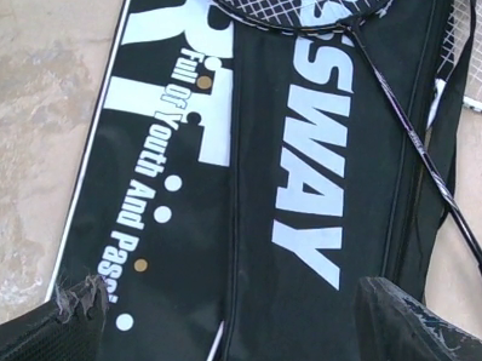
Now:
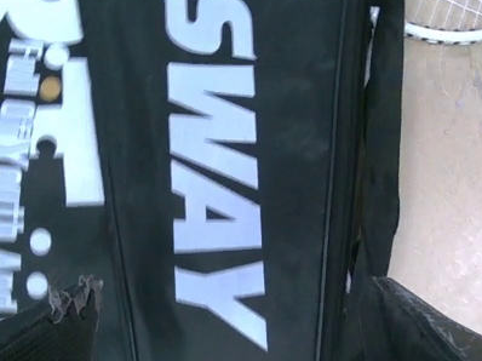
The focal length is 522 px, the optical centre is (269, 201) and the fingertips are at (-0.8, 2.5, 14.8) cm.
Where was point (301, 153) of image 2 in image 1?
[378, 161]
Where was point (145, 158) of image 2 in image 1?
[264, 142]
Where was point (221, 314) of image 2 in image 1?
[303, 259]
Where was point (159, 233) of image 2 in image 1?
[266, 193]
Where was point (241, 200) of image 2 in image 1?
[330, 183]
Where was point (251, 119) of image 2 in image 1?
[344, 131]
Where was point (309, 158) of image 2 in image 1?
[383, 164]
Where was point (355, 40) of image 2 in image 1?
[425, 94]
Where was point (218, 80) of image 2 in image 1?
[324, 102]
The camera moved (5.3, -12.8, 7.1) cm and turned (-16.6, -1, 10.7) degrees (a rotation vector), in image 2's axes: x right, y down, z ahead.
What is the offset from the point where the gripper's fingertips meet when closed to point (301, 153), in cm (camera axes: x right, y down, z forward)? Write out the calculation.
Match in image 1: (378, 161)
Lens distortion: small
With the camera's turn undone = (378, 161) rotated by (16.6, 1, -10.7) degrees = (371, -22)
Disparity in y = -22 - 153 = -175 px
Pixels from centre = -22 - 201 = -223 px
Depth = (focal length · move down - pixels from centre · move ahead) / disparity = (522 · (-12.8) - (-223) · 7.1) / (-175) = (-6681.6 - (-1583.3)) / (-175) = -5098.3 / (-175) = 29.1 cm
Right of the camera = (x - centre x) · depth / focal length = (301 - 269) · 29.1 / 522 = 1.8 cm
Down from the camera = (y - centre y) · depth / focal length = (153 - 201) · 29.1 / 522 = -2.7 cm
From the fingertips = (right, down, depth) - fingertips = (1.8, -2.7, 29.1) - (-0.8, 2.5, 14.8) = (2.6, -5.2, 14.3) cm
If I closed now, would that point be between the fingertips? no
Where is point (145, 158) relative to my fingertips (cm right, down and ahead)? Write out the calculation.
Match in image 1: (264, 142)
Lens distortion: small
With the camera's turn undone = (264, 142) rotated by (16.6, 1, -10.7) degrees = (246, -19)
Disparity in y = -19 - 158 = -177 px
Pixels from centre = -19 - 201 = -220 px
Depth = (focal length · move down - pixels from centre · move ahead) / disparity = (522 · (-12.8) - (-220) · 7.1) / (-177) = (-6681.6 - (-1562)) / (-177) = -5119.6 / (-177) = 28.9 cm
Right of the camera = (x - centre x) · depth / focal length = (145 - 269) · 28.9 / 522 = -6.9 cm
Down from the camera = (y - centre y) · depth / focal length = (158 - 201) · 28.9 / 522 = -2.4 cm
From the fingertips = (right, down, depth) - fingertips = (-6.9, -2.4, 28.9) - (-0.8, 2.5, 14.8) = (-6.1, -4.9, 14.1) cm
If I closed now, would that point be between the fingertips? no
